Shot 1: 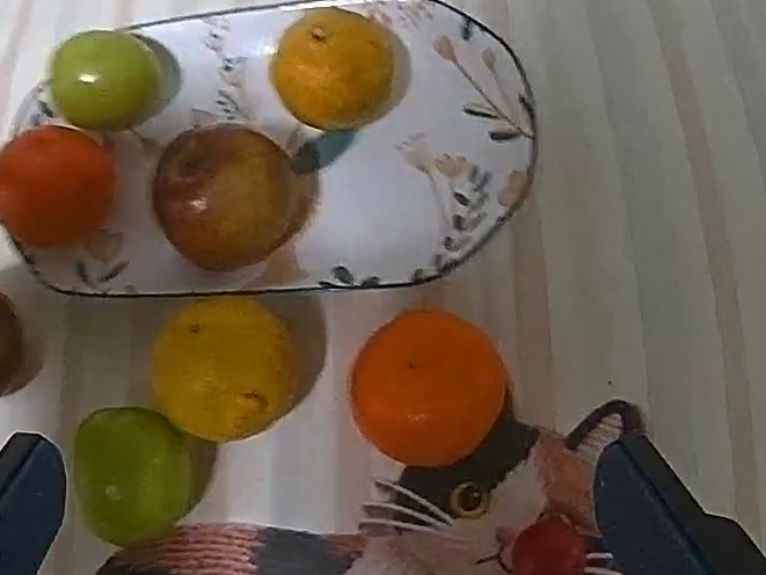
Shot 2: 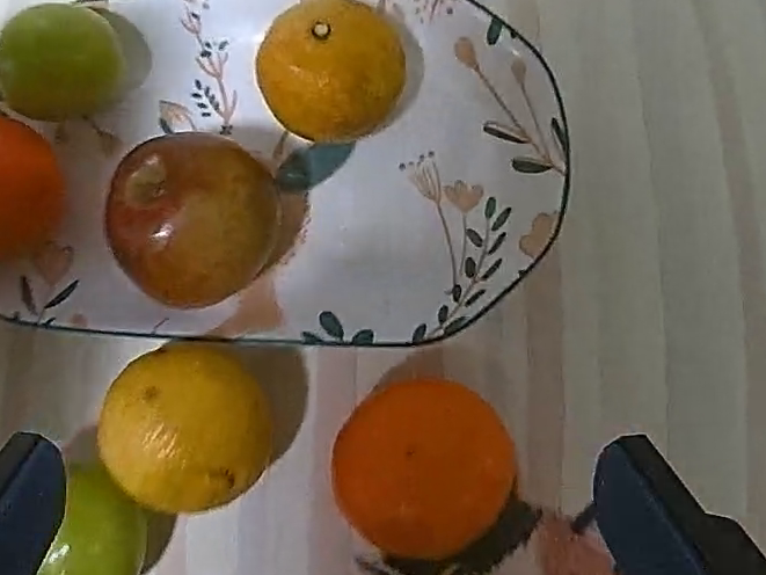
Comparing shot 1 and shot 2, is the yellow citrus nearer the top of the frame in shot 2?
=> Yes
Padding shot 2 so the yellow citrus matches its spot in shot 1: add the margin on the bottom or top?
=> Top
